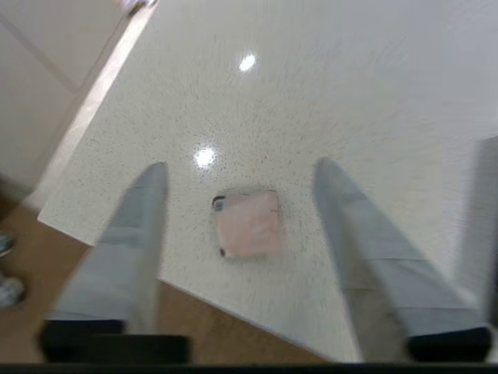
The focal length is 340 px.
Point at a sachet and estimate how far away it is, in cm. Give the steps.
Position in the image: (247, 223)
Opposite edges: (244, 193), (250, 256)
Apparent span = √((250 - 244)² + (256 - 193)²) = 63 px
Physical span ≈ 7.8 cm
Distance = focal length · physical span / apparent span = 340 · 7.8 / 63 = 42.1 cm
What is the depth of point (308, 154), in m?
0.425
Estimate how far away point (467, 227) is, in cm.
35.2
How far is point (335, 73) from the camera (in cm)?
45.1
